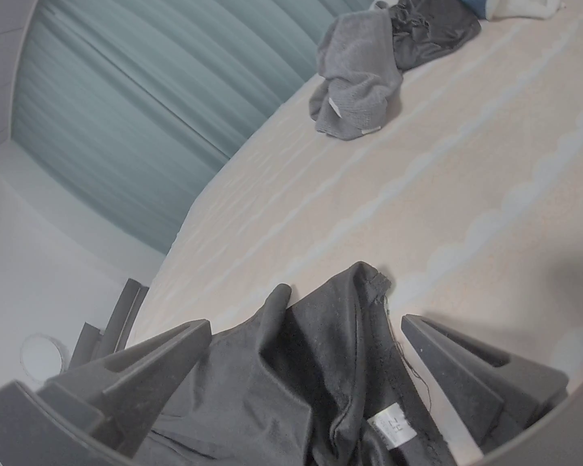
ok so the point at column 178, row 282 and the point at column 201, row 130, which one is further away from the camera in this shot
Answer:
That's the point at column 201, row 130.
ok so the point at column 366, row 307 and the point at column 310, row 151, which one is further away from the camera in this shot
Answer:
That's the point at column 310, row 151.
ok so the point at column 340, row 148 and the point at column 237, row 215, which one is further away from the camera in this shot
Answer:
That's the point at column 237, row 215.
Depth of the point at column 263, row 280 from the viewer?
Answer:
Estimated at 228 mm.
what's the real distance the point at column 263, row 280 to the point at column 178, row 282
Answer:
Roughly 397 mm in a straight line.
